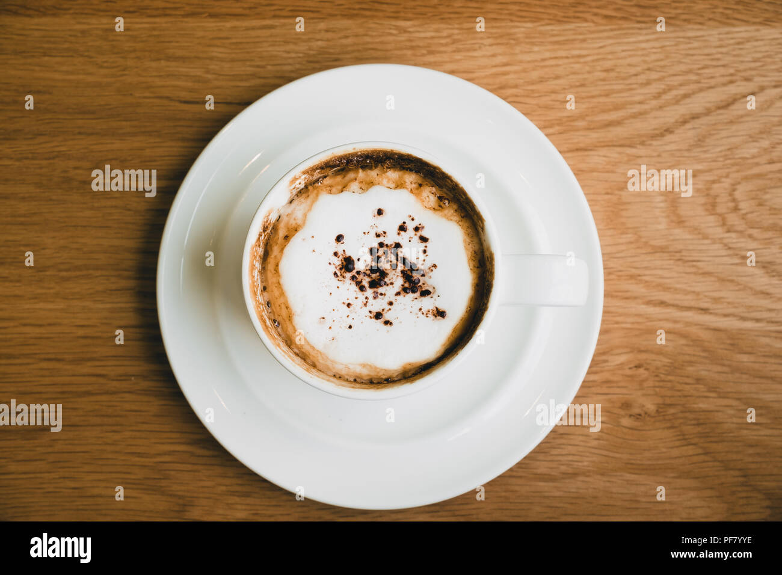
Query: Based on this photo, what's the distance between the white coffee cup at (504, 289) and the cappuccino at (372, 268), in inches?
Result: 2.0in.
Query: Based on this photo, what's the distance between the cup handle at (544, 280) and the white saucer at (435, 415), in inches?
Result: 2.6in.
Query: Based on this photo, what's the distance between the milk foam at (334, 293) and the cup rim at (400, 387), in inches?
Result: 1.8in.
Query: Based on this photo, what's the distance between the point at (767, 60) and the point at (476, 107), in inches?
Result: 5.2in.
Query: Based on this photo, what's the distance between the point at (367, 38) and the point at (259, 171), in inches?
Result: 2.9in.
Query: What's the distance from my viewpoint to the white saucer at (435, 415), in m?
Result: 0.211m.
